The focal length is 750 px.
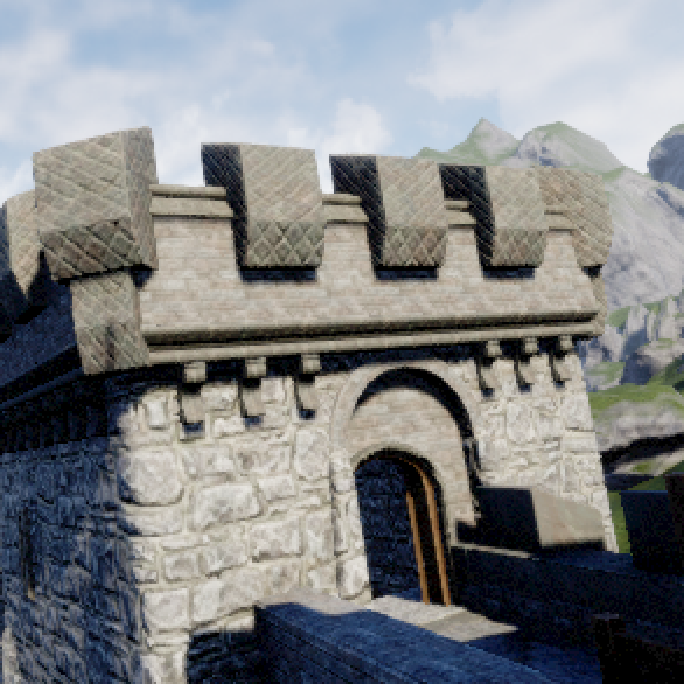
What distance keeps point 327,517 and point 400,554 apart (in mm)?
6850

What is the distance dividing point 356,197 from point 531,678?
7.95 m

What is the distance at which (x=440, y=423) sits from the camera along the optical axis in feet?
45.4

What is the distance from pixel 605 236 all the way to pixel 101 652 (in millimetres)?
12046

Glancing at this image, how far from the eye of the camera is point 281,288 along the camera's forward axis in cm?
1134

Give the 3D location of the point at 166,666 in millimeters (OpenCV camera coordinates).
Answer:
(-2377, 4341, 9903)

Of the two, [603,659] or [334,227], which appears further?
[334,227]

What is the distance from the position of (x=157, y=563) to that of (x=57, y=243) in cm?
456

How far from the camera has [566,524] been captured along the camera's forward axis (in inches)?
476

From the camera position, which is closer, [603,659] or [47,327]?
[603,659]

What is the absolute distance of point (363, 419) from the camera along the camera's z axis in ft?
42.6

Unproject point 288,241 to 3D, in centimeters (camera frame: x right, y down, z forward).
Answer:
(-84, -150, 1107)

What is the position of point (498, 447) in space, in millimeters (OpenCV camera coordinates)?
(2732, 1888, 14195)

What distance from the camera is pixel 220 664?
1028 centimetres

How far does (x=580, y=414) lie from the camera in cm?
1570

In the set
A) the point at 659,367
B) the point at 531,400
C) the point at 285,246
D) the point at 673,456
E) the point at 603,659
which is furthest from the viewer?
the point at 659,367

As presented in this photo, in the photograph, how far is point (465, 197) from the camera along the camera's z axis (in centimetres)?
1420

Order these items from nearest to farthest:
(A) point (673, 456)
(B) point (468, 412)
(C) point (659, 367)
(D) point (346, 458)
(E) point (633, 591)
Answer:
1. (E) point (633, 591)
2. (D) point (346, 458)
3. (B) point (468, 412)
4. (A) point (673, 456)
5. (C) point (659, 367)

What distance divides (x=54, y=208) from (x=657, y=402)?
57494 mm

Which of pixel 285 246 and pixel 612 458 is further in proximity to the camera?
pixel 612 458

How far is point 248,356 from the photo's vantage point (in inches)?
429

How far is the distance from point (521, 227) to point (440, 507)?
5.21 meters

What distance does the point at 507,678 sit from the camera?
6844 millimetres
